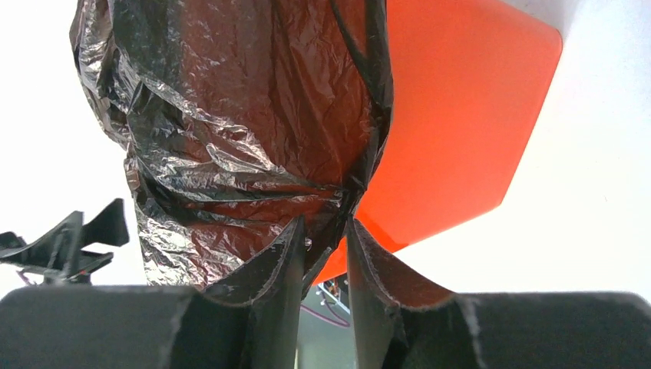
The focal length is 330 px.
tool tip to the bag at (230, 115), distance please
(in cm) Number only.
6.1
The bin at (460, 115) within 10 cm of the fingers' ends? Yes or no?
no
